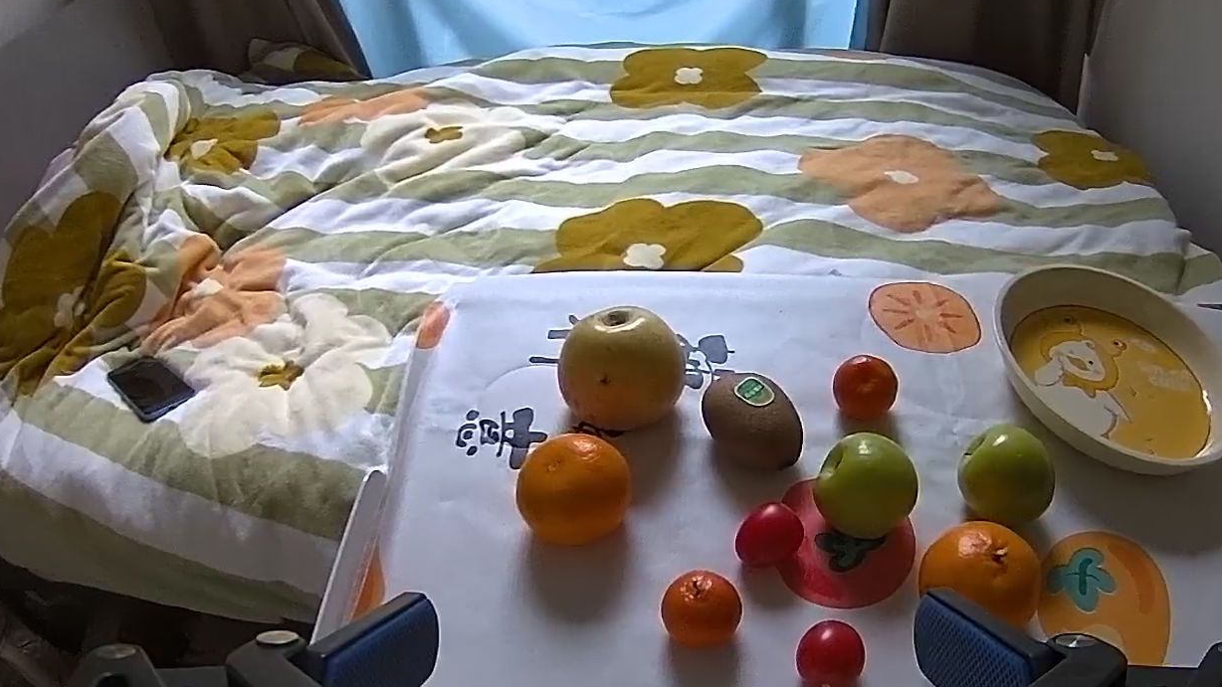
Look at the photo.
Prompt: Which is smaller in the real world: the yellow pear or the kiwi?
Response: The kiwi.

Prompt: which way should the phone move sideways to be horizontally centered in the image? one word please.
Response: Right.

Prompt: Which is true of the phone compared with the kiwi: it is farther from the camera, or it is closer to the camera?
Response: Farther.

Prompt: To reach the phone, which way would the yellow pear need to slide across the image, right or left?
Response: Left.

